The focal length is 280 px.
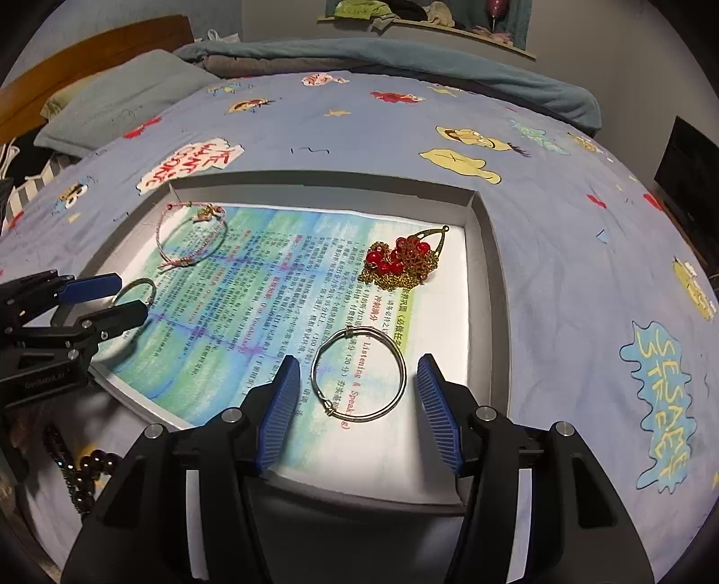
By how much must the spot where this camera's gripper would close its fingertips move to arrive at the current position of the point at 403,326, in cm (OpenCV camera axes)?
(2.5, -1.9, 2.1)

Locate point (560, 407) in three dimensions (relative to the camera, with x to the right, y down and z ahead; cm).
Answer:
(11.5, 6.4, 11.4)

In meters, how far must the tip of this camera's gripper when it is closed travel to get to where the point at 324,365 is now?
0.019

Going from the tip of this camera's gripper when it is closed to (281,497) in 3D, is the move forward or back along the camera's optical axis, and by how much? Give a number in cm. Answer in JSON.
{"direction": "back", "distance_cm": 3.6}

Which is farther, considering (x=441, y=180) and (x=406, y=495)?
(x=441, y=180)

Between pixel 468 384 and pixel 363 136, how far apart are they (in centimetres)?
33.8

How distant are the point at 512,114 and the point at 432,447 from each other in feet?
2.650

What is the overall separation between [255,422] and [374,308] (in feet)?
0.326

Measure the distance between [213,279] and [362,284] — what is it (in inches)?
4.12

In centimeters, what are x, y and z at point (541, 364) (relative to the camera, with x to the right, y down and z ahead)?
(10.9, 4.1, 13.2)

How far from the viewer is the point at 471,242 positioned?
179 mm

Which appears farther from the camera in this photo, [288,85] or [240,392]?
[288,85]

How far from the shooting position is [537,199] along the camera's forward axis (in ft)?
0.821

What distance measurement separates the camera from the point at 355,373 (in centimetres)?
13.4

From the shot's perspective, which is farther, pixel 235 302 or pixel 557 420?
pixel 235 302

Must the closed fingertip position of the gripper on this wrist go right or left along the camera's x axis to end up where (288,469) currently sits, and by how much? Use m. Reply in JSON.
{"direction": "left", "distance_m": 0.031}

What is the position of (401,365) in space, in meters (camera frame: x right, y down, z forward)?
(0.023, 0.036, 0.135)

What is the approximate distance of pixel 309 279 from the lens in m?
0.173

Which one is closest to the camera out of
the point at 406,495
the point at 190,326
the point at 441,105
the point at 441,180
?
the point at 406,495

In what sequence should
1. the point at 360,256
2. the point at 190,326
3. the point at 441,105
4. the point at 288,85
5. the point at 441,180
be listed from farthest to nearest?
the point at 288,85 → the point at 441,105 → the point at 441,180 → the point at 360,256 → the point at 190,326

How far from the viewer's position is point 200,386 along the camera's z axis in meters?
0.128

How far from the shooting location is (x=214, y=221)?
21.9cm

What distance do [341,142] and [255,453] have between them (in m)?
0.352

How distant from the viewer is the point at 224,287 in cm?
17.1

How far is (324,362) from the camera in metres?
0.138

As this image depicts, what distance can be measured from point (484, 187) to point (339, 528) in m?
0.303

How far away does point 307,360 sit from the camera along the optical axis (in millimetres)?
139
